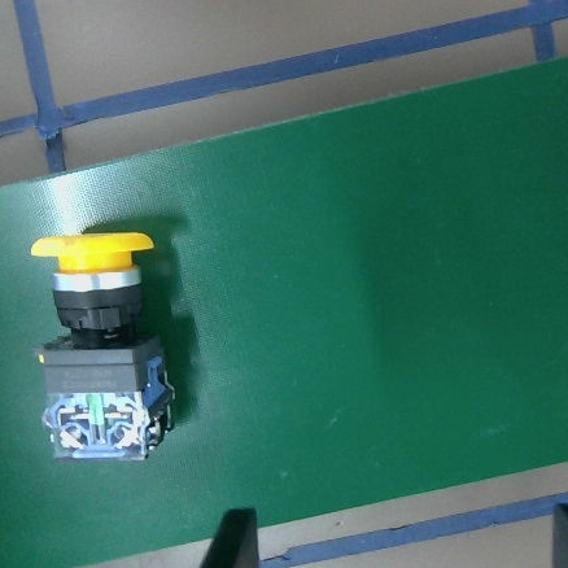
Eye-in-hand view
In the camera picture, the vertical way to aim at the yellow-capped button is up.
To grasp the yellow-capped button, the jaws have to slide left.
The camera sees the yellow-capped button at a depth of 210 millimeters.
